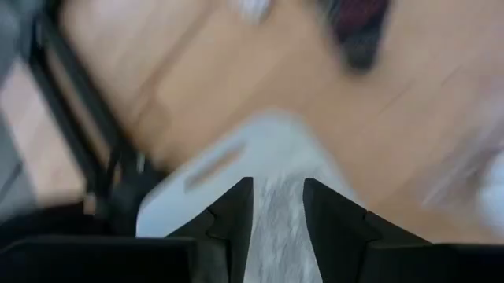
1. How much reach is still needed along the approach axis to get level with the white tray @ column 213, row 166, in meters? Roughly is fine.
0.13 meters
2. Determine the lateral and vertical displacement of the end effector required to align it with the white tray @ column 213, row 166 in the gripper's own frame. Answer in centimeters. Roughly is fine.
Left 5 centimeters and down 5 centimeters
